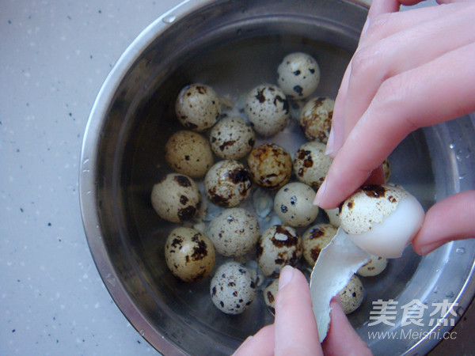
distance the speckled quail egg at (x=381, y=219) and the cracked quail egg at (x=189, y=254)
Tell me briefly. About 10.0 cm.
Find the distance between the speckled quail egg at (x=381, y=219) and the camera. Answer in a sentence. The speckled quail egg at (x=381, y=219) sits about 20.2 cm away.
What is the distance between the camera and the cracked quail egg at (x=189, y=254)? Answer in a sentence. I'd estimate 25.9 cm.
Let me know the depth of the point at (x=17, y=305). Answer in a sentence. The camera is 27.4 cm from the point at (x=17, y=305).
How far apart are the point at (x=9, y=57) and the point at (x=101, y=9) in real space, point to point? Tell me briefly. Looks like 5.7 cm.
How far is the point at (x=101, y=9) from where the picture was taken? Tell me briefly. Roughly 28.8 cm.
